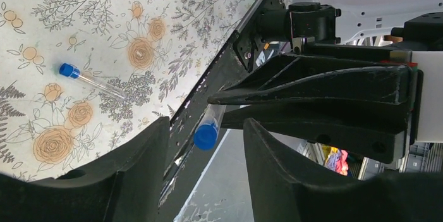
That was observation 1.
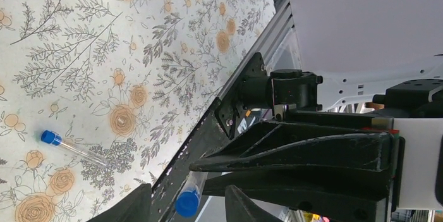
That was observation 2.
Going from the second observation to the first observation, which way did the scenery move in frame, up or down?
up

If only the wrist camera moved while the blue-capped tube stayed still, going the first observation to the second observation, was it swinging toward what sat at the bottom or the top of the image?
the top

